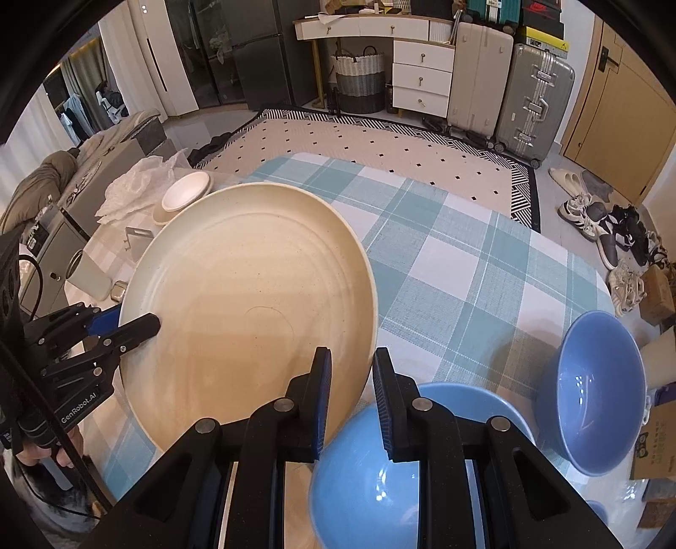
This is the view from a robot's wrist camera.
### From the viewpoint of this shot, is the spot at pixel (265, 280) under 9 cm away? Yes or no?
no

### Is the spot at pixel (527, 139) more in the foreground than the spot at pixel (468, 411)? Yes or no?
no

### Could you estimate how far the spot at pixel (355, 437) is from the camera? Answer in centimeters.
17.5 cm

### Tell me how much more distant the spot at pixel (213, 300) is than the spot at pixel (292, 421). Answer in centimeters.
9.1 cm

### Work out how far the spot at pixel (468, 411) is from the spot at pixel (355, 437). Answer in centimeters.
9.5 cm

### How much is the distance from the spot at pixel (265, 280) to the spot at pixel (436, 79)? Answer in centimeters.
180.6 cm

